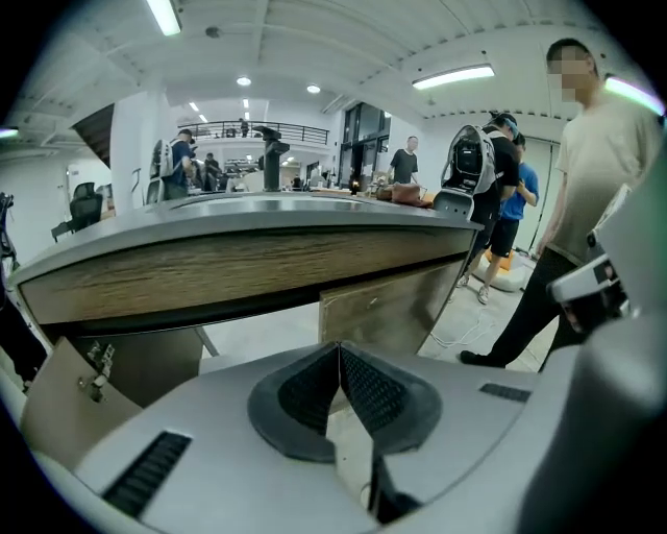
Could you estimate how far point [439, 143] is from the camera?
Depth: 250.9 cm.
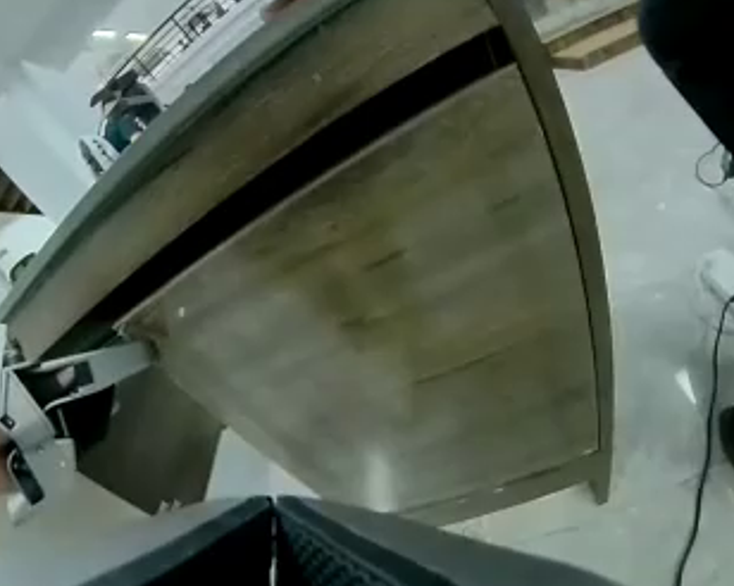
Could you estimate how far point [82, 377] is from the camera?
Depth: 20.6 cm.
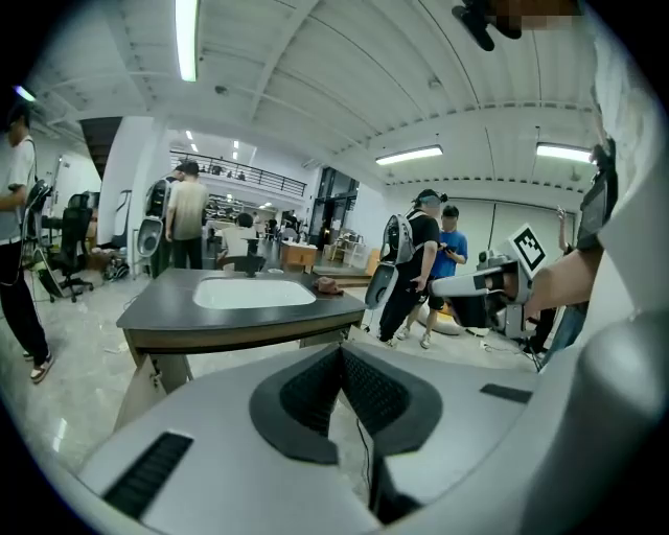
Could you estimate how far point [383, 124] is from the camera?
Depth: 161.4 cm.
